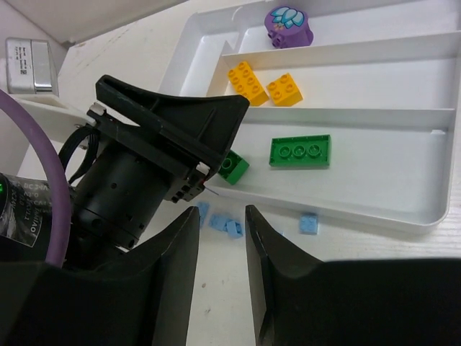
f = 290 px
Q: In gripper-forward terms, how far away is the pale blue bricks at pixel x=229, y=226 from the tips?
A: 76 millimeters.
